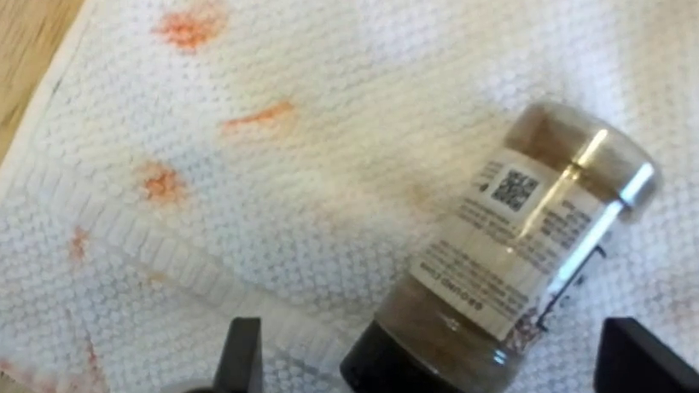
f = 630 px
For a two-finger grasp, how wide is the label near (509, 253)?
a: 3.9 centimeters
b: 6.3 centimeters
a
I want to know how far the label near (509, 253) is from the camera.
a: 53.9 centimeters
b: 30.4 centimeters
c: 17.1 centimeters
c
Camera-to-spice shaker near (567, 181) range?
a: 8.1 centimeters
b: 16.9 centimeters
b
